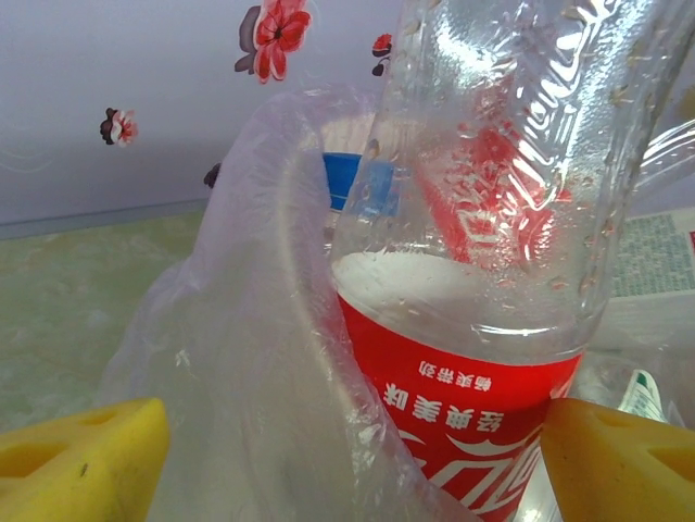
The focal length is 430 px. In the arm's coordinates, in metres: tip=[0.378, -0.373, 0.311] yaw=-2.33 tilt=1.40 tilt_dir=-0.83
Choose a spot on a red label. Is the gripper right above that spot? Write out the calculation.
Red label: pixel (469, 415)
Going straight down, the gripper lands: below the image
Gap right in the image ≈ 0.018 m
Gap up in the image ≈ -0.010 m (measured parallel to the ground, though from here the point appears above the landing spot)
Image right, in the arm's axes = (cos(yaw), sin(yaw)) = (cos(-2.33), sin(-2.33)) = (-0.688, -0.725)
Image up, in the arm's axes = (-sin(yaw), cos(yaw)) = (0.725, -0.688)
Move = gap right × image right + gap up × image up = 0.018 × (-0.688, -0.725) + (-0.010) × (0.725, -0.688) = (-0.020, -0.006) m
Target = tip + move = (0.378, -0.373) + (-0.020, -0.006) = (0.358, -0.379) m
Distance to move = √((-0.020)² + (-0.006)²) = 0.021 m
Lined up (within 0.02 m)? 0.021 ≥ 0.02, so no
